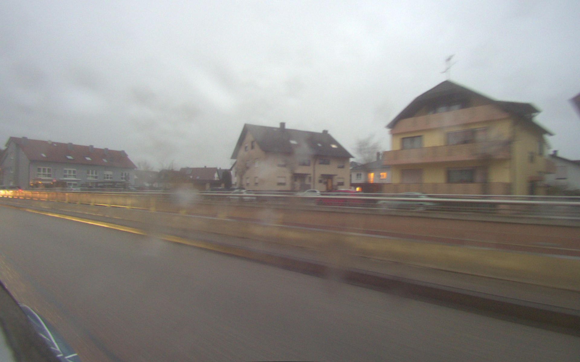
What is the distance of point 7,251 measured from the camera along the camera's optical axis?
7.28 metres

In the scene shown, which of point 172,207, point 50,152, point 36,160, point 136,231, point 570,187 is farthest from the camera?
point 50,152

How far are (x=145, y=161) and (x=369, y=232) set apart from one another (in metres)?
33.8

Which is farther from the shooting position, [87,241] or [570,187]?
[570,187]

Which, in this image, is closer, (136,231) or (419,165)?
(136,231)

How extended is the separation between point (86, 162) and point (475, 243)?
75448 millimetres

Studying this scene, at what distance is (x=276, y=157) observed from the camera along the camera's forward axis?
1708 inches

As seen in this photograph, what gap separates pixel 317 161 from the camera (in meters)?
46.9

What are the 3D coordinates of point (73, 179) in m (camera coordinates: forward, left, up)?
(64.00, 44.98, 0.09)

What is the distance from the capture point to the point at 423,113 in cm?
2631

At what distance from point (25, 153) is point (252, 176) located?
153ft

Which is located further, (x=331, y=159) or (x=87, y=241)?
(x=331, y=159)

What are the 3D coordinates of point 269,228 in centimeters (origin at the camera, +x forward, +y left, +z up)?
(1823, 97, -288)

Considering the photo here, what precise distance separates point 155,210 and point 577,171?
5495 cm

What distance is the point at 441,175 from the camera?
24.1 meters

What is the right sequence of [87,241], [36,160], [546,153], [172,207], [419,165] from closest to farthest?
[87,241] → [172,207] → [419,165] → [546,153] → [36,160]

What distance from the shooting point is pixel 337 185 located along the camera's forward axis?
48.6 meters

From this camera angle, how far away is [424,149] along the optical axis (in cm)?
2379

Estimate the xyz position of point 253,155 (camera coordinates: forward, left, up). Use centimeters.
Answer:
(4581, 481, 368)

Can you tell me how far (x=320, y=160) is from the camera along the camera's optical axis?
47263 mm

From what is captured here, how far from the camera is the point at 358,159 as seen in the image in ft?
57.5

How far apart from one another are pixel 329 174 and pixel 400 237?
115 feet

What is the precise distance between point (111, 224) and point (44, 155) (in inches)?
2574
